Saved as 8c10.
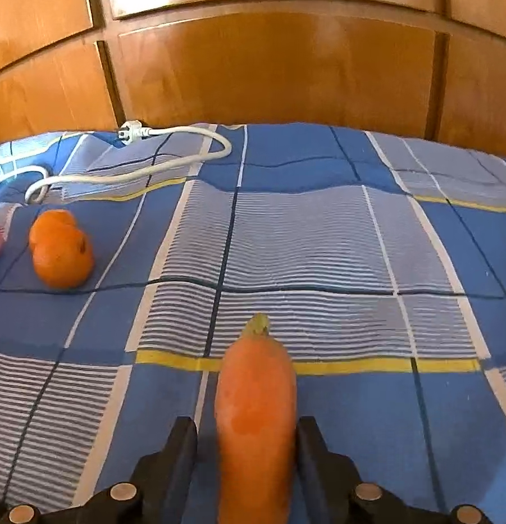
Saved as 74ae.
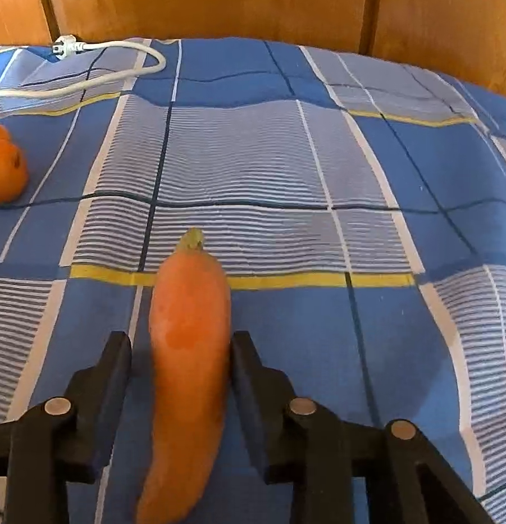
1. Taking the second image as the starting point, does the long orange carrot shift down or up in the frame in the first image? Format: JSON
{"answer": "down"}
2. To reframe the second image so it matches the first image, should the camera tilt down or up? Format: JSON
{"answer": "up"}
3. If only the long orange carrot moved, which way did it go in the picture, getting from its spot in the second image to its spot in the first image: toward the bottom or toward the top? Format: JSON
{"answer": "toward the bottom"}
